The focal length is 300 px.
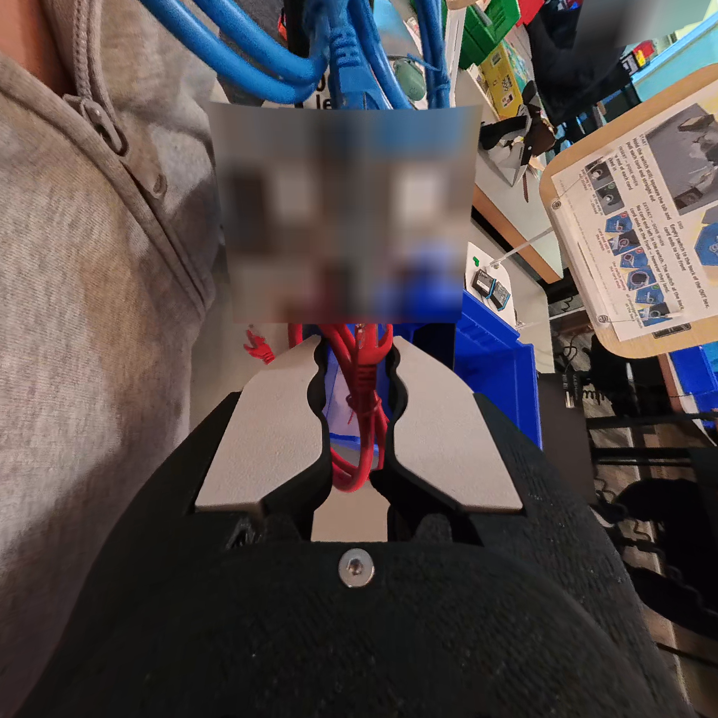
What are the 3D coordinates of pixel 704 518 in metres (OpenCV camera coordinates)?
(1.426, 0.660, 1.244)

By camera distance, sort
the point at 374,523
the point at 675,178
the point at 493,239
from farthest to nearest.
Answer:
1. the point at 493,239
2. the point at 675,178
3. the point at 374,523

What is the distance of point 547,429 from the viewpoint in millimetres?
607

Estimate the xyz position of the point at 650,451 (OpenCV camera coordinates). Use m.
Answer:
(1.528, 0.484, 1.581)

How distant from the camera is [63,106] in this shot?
7.5 cm

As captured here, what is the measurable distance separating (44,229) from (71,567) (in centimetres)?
9.3

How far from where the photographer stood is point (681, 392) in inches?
53.84

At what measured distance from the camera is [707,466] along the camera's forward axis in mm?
1211

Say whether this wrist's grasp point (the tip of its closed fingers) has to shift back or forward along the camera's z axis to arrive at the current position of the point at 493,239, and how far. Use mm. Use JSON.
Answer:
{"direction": "forward", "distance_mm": 546}

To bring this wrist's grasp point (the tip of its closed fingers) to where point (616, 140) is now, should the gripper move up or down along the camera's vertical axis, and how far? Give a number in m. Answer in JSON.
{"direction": "up", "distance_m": 0.306}

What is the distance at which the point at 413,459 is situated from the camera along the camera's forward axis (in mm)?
73

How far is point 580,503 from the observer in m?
0.064

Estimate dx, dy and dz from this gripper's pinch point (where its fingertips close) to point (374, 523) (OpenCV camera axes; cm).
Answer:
(1.7, 18.7, 18.2)

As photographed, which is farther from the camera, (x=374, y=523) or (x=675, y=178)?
(x=675, y=178)

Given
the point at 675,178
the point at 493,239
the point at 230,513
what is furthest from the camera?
the point at 493,239

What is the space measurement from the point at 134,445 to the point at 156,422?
0.015 m

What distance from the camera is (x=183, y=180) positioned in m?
0.136

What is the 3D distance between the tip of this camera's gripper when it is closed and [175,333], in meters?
0.088

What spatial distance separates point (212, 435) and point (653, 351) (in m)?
0.606

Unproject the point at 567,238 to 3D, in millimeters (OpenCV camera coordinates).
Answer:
(322, -186, 466)

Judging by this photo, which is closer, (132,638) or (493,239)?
(132,638)

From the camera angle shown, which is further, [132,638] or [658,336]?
[658,336]

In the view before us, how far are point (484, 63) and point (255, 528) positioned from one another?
46.41 inches

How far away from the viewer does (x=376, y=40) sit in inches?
3.91

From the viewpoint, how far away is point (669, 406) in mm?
1445

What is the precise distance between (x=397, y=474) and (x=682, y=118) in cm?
63.0

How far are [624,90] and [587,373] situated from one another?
149.72 inches
